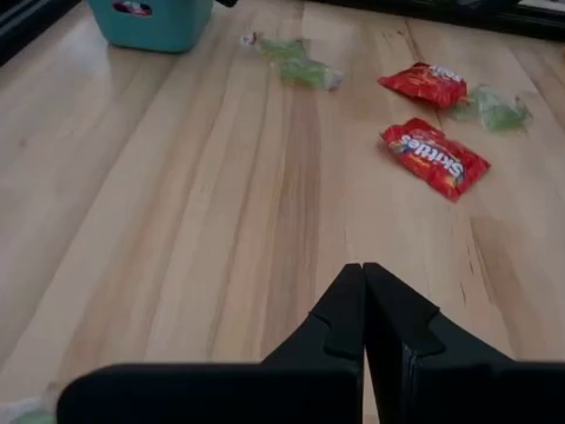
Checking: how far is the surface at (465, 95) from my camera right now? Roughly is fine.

Looks like 36 centimetres.

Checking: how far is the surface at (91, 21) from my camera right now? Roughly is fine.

Looks like 42 centimetres.

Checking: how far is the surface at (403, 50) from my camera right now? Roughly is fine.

Looks like 44 centimetres.

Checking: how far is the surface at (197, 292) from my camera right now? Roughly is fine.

Looks like 21 centimetres.

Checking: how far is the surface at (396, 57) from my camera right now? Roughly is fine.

Looks like 43 centimetres.

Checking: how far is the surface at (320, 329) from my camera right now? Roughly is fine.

Looks like 7 centimetres.

